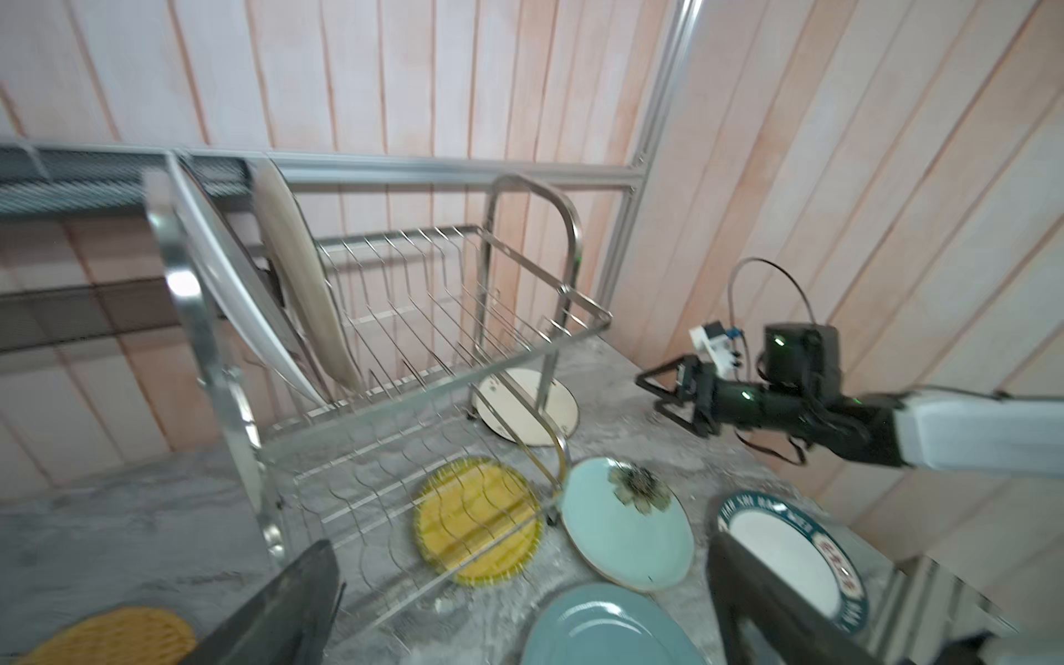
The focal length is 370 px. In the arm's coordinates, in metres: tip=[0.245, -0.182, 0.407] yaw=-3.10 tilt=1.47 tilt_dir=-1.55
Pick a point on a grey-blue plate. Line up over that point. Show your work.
Grey-blue plate: pixel (600, 624)
Going straight down, the gripper lands: below the picture
Gap right in the picture ≈ 0.150 m
Gap up in the picture ≈ 0.153 m
Picture right, in the arm's axes = (cos(yaw), sin(yaw)) = (cos(-3.10), sin(-3.10)) = (-0.999, -0.042)
Picture up, in the arm's axes = (-sin(yaw), cos(yaw)) = (0.042, -0.999)
Move = gap right * picture right + gap up * picture up = 0.150 * (-0.999, -0.042) + 0.153 * (0.042, -0.999) = (-0.143, -0.159) m
New position = tip + move = (0.245, -0.182) + (-0.143, -0.159) = (0.102, -0.341) m
Length of the move = sqrt((-0.143)^2 + (-0.159)^2) = 0.214 m
Lined up to begin with (within 0.02 m)? 0.214 >= 0.02, so no
